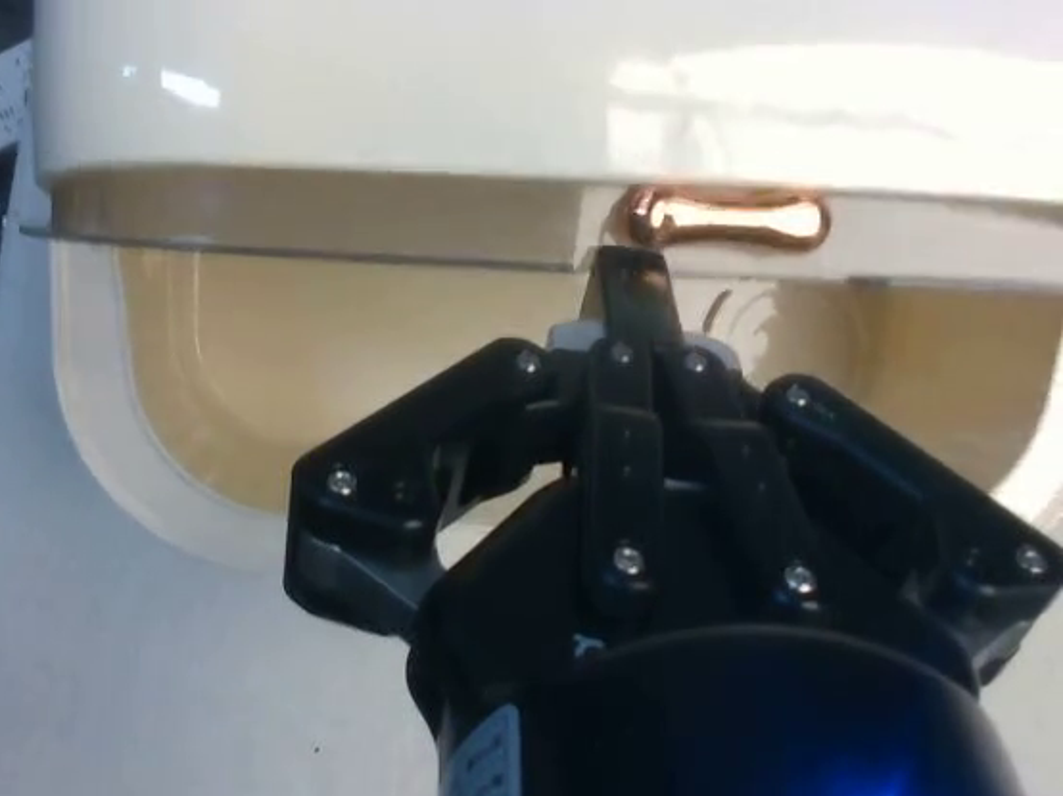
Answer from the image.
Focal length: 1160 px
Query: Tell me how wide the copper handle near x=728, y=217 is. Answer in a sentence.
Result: The estimated width of the copper handle near x=728, y=217 is 1.1 cm.
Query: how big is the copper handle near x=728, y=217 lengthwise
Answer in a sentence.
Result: The physical length of the copper handle near x=728, y=217 comes to roughly 4.5 cm.
